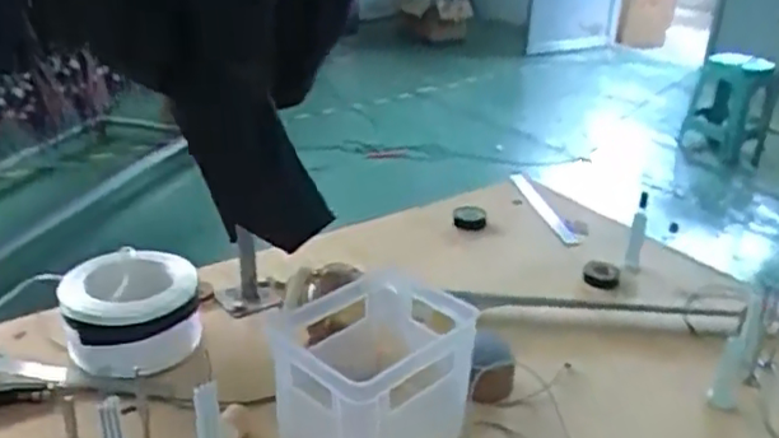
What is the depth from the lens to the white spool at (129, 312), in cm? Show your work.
Opposite edges: (59, 311), (198, 311)
Physical size across the line of sight ≈ 18.2 cm
Apparent size = 198 − 59 = 139 px
Focal length ≈ 750 px
Depth = focal length × physical size ÷ apparent size = 750 × 18.2 ÷ 139 = 98.2 cm
